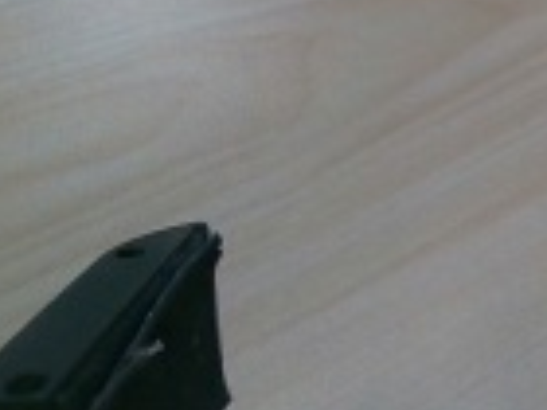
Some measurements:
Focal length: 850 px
**Question:** What's the distance to the point at (244, 154) from the camera position? Answer in a sentence.
**Answer:** The picture puts the point at (244, 154) at a depth of 18 cm.

**Question:** What's the as-the-crow-flies distance from the point at (181, 341) to the point at (103, 279)? Answer in a sentence.
**Answer:** Measured in 3D, the distance from the point at (181, 341) to the point at (103, 279) is 1 cm.

**Question:** closer to camera: the point at (181, 341) or the point at (248, 247)? Answer in a sentence.
**Answer:** In the comparison between the point at (181, 341) and the point at (248, 247), the closer to the camera is the point at (181, 341).

**Question:** Where along the depth axis is the point at (408, 205), counting from the camera? Answer in a sentence.
**Answer:** The z-distance from the camera to the point at (408, 205) is 17 cm.

**Question:** the depth at the point at (103, 279)? Answer in a sentence.
**Answer:** Relative to the camera, the point at (103, 279) sits at a depth of 9 cm.

**Question:** How much distance separates the camera from the point at (209, 142)? Answer in a sentence.
**Answer:** The point at (209, 142) is at a depth of 18 cm.

